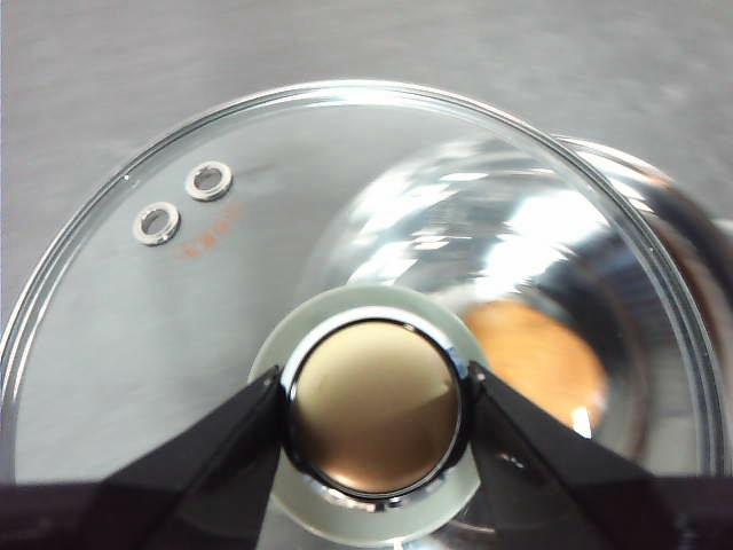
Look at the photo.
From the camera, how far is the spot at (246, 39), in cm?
48.2

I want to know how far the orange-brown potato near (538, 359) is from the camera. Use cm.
24.4

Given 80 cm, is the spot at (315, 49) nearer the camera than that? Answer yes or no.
Yes.

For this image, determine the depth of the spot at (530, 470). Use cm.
8.6

